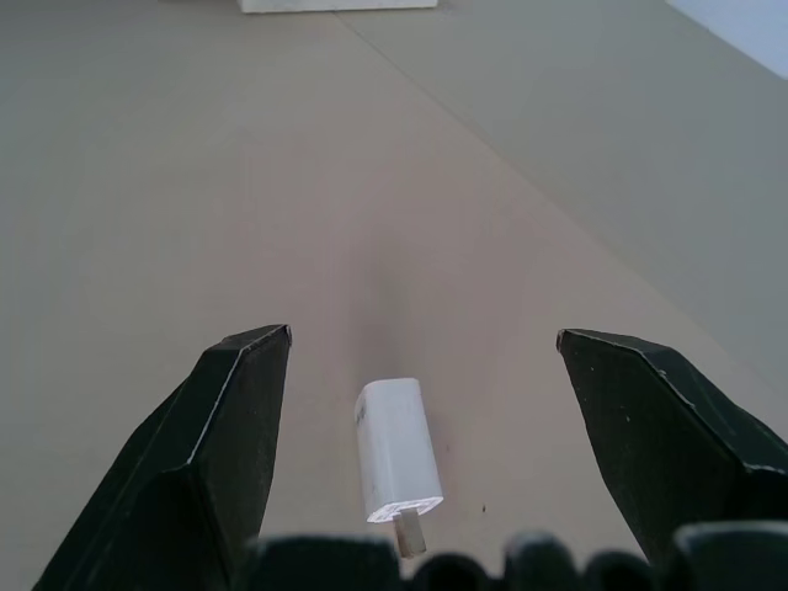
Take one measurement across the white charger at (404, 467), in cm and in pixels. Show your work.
True span ~ 3.0 cm
Opposite edges: (359, 473), (436, 463)
Span in pixels = sqrt((436 - 359)**2 + (473 - 463)**2) = 78 px
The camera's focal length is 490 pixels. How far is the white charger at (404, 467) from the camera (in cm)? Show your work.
Depth = focal length * true span / span in pixels = 490 * 3.0 / 78 = 18.8 cm
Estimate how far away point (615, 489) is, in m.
0.081
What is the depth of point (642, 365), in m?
0.073
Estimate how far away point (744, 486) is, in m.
0.057
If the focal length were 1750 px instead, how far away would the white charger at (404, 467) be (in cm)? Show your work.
Depth = focal length * true span / span in pixels = 1750 * 3.0 / 78 = 67.3 cm
